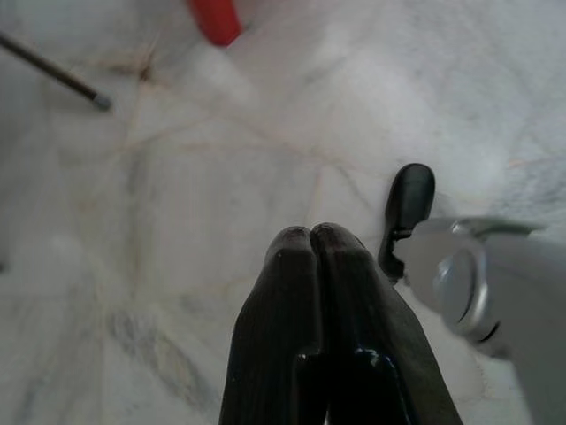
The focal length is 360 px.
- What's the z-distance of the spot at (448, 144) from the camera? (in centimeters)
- 62.1 cm
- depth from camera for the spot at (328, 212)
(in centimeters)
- 64.2 cm
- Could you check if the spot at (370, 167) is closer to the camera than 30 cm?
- no
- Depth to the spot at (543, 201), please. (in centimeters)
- 60.5 cm
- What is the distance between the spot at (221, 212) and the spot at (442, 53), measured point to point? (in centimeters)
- 48.6 cm
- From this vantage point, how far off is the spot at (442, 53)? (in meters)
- 0.624 m
